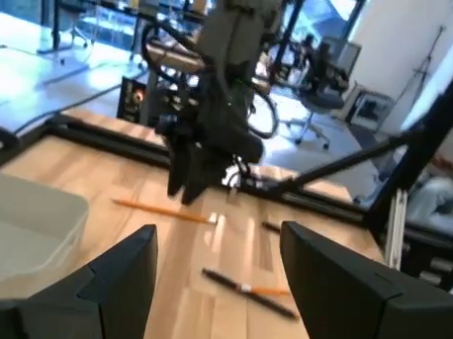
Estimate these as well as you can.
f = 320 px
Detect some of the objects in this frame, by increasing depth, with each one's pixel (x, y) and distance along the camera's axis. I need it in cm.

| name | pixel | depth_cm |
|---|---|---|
| black marker | [221, 279] | 45.1 |
| black tripod | [422, 70] | 371.9 |

